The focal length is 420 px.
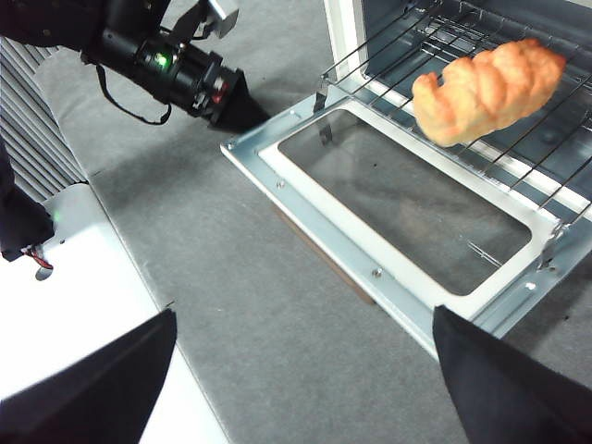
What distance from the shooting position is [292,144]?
0.471m

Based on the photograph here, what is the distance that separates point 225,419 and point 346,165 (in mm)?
265

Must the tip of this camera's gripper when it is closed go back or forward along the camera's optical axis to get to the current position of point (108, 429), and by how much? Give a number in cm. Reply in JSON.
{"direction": "back", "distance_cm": 3.5}

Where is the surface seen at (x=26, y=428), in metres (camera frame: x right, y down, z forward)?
(-0.045, 0.034, 0.067)

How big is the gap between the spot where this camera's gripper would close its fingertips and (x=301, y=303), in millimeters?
245

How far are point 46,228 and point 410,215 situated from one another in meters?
0.392

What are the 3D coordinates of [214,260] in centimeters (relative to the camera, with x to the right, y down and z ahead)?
(-8.7, 3.9, 40.8)

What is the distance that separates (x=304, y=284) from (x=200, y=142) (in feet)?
0.784

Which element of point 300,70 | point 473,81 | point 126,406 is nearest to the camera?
point 126,406

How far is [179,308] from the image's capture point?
0.385m

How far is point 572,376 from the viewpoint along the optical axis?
0.292 meters

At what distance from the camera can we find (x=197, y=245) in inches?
16.58

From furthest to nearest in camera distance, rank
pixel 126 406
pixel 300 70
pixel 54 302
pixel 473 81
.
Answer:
pixel 300 70, pixel 54 302, pixel 473 81, pixel 126 406

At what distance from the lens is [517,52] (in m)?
0.297

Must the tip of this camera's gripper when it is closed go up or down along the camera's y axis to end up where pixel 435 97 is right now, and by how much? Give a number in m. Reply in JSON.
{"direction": "up", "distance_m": 0.117}

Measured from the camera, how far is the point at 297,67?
1.805 ft

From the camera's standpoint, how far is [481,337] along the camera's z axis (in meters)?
0.099

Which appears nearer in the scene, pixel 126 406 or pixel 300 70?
pixel 126 406

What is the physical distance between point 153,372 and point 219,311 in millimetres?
276

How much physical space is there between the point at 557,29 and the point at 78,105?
23.33 inches

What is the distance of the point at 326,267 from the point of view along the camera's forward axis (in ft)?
1.242

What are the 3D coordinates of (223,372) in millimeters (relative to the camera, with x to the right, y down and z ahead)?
(-66, 125, 344)

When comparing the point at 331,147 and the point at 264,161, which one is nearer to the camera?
the point at 264,161

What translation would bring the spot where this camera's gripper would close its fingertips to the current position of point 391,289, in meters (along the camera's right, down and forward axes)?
(0.064, 0.021, 0.184)

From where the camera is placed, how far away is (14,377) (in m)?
0.380

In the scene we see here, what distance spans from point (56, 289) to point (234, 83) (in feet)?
0.910

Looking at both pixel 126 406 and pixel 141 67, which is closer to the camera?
pixel 126 406
